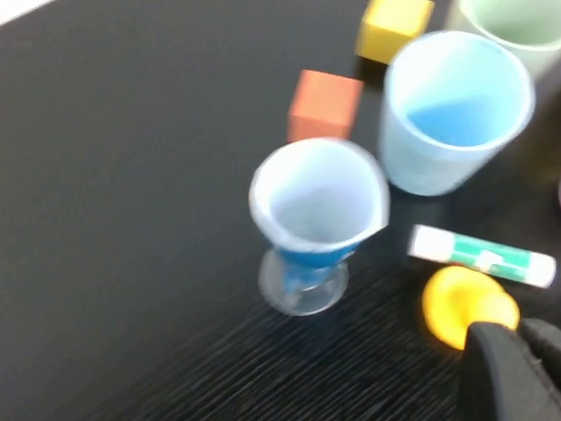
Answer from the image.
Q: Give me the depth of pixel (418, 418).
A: 34.1 centimeters
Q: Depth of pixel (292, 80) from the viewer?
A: 44.9 centimeters
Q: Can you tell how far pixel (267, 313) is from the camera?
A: 36.9 centimeters
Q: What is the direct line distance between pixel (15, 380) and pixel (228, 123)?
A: 21.6 centimeters
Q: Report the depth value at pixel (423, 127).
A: 41.4 centimeters
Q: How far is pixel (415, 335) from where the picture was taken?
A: 36.3 centimeters
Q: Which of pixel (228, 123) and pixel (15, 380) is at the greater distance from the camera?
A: pixel (228, 123)
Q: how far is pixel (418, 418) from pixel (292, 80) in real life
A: 25.1 centimeters
